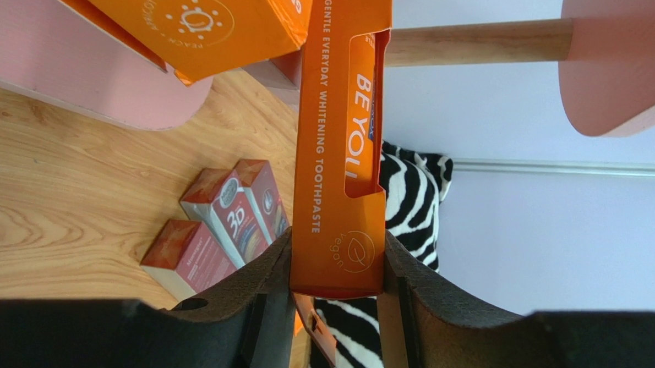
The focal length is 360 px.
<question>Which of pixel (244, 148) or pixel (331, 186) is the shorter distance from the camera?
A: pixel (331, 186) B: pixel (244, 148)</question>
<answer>A</answer>
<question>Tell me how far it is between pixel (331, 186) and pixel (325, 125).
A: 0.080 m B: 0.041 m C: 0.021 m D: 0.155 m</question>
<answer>C</answer>
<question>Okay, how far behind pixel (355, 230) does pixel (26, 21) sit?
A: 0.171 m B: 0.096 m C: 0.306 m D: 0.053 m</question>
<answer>B</answer>
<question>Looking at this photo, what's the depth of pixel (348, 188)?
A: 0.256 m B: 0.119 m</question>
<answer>B</answer>
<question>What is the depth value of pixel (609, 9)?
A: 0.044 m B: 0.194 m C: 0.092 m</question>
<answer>B</answer>
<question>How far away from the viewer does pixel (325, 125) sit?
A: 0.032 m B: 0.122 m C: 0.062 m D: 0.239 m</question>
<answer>B</answer>
